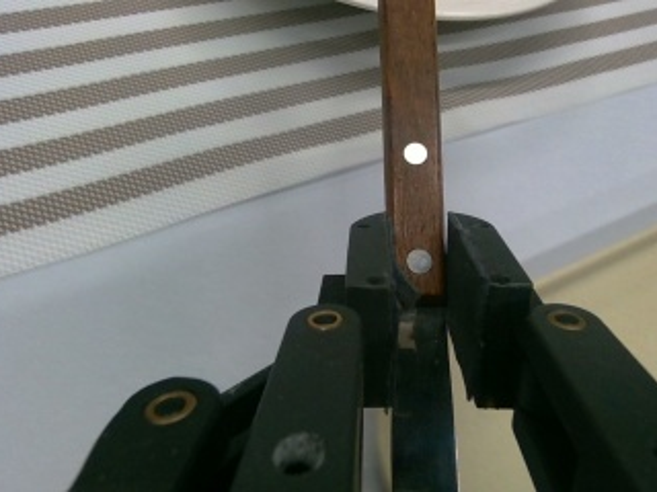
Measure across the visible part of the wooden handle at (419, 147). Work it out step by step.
Actual size: about 1.3 cm
Endpoints: (384, 149), (439, 147)
Size in the image = sqrt((439 - 384)^2 + (149 - 147)^2) = 55 px
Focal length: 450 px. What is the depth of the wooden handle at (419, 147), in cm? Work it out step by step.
Distance = focal length * actual size / size in the image = 450 * 1.3 / 55 = 10.6 cm
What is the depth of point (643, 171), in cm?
20.6
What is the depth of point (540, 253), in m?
0.177
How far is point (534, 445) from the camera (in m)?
0.072
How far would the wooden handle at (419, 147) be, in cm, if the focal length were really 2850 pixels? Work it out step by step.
Distance = focal length * actual size / size in the image = 2850 * 1.3 / 55 = 67.4 cm
